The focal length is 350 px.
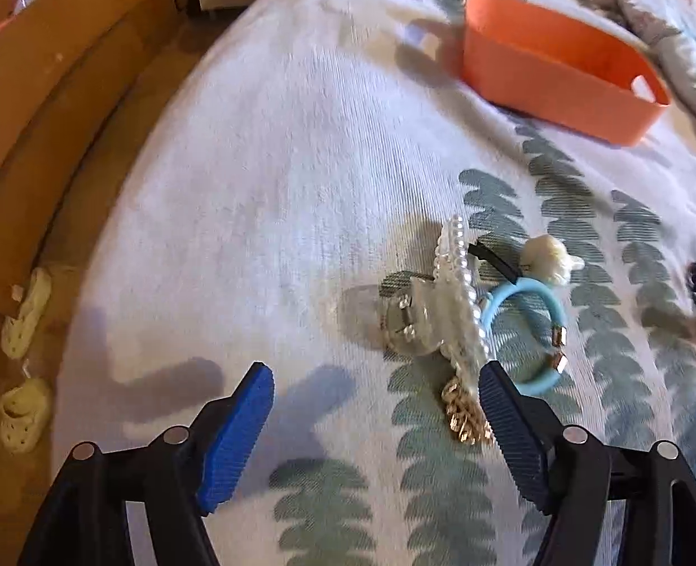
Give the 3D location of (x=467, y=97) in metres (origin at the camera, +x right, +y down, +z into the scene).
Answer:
(0.092, -0.145, 0.234)

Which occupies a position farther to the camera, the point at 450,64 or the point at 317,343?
the point at 450,64

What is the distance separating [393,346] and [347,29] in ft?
0.965

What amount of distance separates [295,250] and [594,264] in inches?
7.77

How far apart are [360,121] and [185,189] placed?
0.410 ft

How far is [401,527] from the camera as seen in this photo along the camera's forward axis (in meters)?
0.136

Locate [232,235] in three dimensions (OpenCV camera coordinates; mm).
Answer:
(-64, -26, 185)

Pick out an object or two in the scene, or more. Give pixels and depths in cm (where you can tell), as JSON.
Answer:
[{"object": "blue hair tie", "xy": [532, 332]}, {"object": "gold chain", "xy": [467, 414]}, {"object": "white charm", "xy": [546, 253], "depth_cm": 16.8}, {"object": "orange bin", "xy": [555, 70], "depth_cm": 18.8}]

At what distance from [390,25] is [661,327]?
0.355 m

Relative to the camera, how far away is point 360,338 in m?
0.170

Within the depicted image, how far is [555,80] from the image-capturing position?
0.197 meters

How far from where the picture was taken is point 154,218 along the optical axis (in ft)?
0.655

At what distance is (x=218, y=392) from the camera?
0.501ft

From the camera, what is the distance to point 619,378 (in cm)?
16.1

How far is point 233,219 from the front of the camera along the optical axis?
18.9cm

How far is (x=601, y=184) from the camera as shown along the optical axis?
0.200 m

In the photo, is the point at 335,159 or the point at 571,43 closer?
the point at 335,159

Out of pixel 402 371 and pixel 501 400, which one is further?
pixel 402 371
